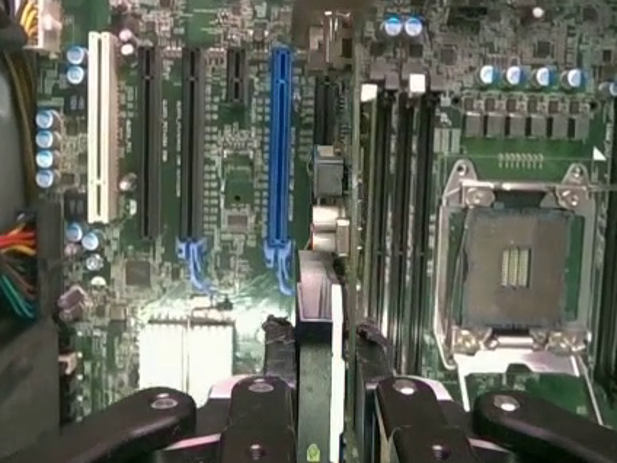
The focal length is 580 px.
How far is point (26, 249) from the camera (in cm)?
24.5
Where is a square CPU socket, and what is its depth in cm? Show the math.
Position in the image: (515, 251)
Edges: (515, 211), (515, 328)
Size in the image = 328 − 211 = 117 px
Real size ≈ 5.7 cm
Distance = focal length × real size ÷ size in the image = 580 × 5.7 ÷ 117 = 28.3 cm
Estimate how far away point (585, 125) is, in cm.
26.7
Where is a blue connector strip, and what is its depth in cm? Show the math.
Position in the image: (278, 245)
Edges: (277, 48), (277, 277)
Size in the image = 277 − 48 = 229 px
Real size ≈ 10.6 cm
Distance = focal length × real size ÷ size in the image = 580 × 10.6 ÷ 229 = 26.8 cm
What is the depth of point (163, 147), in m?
0.270
